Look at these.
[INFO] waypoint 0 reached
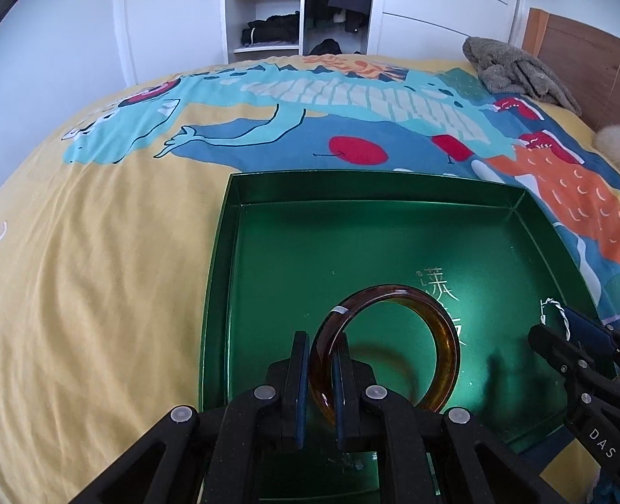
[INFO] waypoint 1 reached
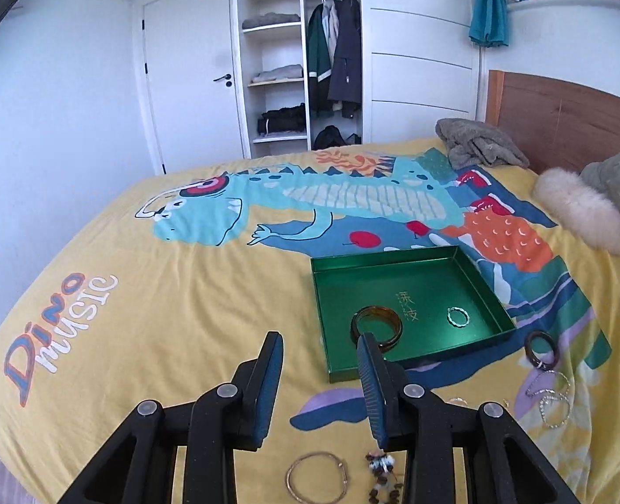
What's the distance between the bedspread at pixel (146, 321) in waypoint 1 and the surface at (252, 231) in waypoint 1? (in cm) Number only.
31
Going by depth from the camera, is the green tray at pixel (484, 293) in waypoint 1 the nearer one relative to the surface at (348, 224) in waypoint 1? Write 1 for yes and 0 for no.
1
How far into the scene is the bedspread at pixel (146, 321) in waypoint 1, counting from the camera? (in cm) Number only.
41
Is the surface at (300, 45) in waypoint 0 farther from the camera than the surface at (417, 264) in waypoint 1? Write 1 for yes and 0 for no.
1
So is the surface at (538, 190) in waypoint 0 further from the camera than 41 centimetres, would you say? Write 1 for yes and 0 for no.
0
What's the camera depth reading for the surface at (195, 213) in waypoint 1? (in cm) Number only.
73
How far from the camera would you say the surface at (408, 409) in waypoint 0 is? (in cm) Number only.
7
